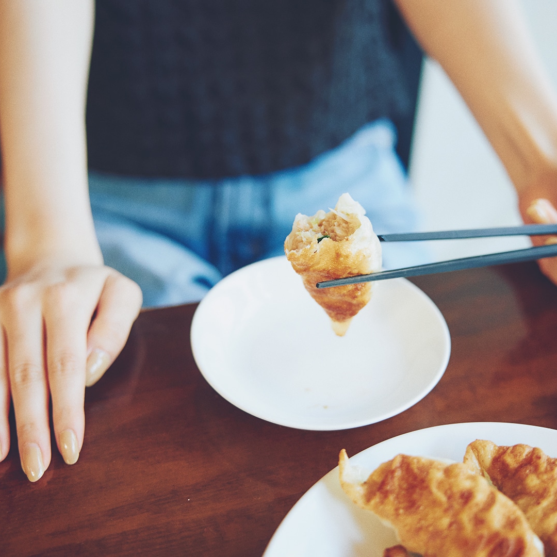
Prompt: The gyoza cut in half @ (335, 257) and the white ceramic plate @ (311, 357): which of them is farther from the lens?
Response: the white ceramic plate

Prompt: Quick check: width of the gyoza cut in half @ (335, 257)?
Response: around 4.4 centimetres

Prompt: Work out how long the white ceramic plate @ (311, 357) is.
Response: around 14.5 centimetres

Prompt: Estimate how far the white ceramic plate @ (311, 357) lies from the gyoza cut in half @ (335, 257) in the physical scene.
Response: around 7.9 centimetres

Prompt: How long is the gyoza cut in half @ (335, 257), measured along its longest visible side?
Response: around 6.7 centimetres

